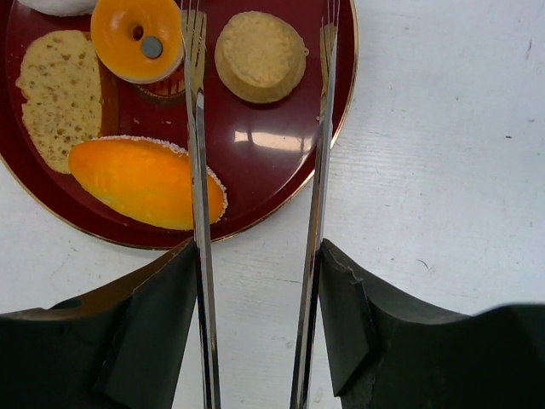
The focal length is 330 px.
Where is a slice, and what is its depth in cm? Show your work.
Position in the image: (71, 108)
Opposite edges: (24, 123), (108, 72)
Apparent size = √((108 - 24)² + (123 - 72)²) = 98 px
Actual size ≈ 7.7 cm
Depth = focal length · actual size / apparent size = 330 · 7.7 / 98 = 25.9 cm
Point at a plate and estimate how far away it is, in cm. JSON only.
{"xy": [260, 146], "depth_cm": 27.5}
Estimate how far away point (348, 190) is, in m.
0.28
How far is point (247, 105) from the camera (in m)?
0.27
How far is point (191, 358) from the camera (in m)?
0.30
